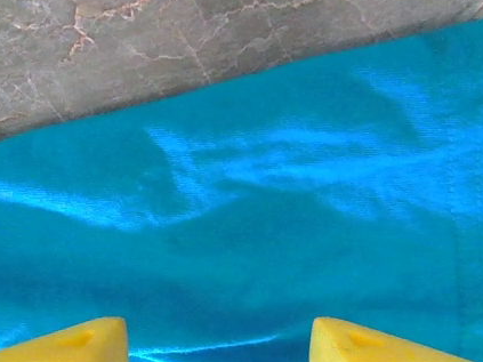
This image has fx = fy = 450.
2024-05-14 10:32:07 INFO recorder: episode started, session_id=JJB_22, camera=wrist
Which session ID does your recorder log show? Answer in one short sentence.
The session ID in the log is JJB_22.
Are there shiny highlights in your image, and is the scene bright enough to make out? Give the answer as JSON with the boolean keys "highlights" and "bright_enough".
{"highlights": true, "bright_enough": true}
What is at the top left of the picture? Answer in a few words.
A grey-brown surface with marble-like veins
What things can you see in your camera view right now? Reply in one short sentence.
I can see a shiny blue cloth, a grey-brown marbled surface and my two yellow gripper fingertips.
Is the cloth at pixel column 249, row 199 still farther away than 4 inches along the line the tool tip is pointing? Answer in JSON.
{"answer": false}
